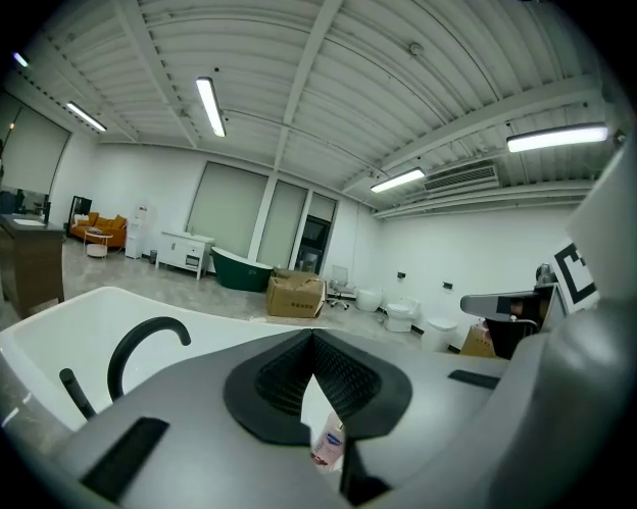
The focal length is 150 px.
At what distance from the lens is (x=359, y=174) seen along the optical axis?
301.7 centimetres

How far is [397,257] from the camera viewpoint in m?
3.678

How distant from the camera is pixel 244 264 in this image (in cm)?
263.9

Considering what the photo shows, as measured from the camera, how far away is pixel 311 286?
2273 mm

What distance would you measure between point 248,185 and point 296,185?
116.2 cm

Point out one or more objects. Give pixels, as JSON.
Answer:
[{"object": "bottle", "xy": [329, 447]}]

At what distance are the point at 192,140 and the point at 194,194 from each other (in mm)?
1197

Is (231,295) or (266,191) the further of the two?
(266,191)

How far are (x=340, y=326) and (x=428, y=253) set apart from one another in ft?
7.856

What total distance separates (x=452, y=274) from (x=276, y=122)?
150.83 inches

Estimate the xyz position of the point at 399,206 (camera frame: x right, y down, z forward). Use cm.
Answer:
(195.3, -115.2, 340.1)

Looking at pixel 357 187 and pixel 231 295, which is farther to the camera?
pixel 357 187

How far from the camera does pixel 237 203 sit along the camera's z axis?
3191 mm

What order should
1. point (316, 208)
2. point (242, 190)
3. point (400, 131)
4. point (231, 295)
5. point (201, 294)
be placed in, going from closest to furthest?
point (400, 131) < point (201, 294) < point (231, 295) < point (242, 190) < point (316, 208)

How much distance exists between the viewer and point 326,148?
247.8cm

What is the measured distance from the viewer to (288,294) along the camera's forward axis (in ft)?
6.955

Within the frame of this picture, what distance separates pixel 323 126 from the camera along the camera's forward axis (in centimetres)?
196.3

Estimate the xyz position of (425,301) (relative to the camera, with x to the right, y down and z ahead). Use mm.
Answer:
(2179, 945, 2733)
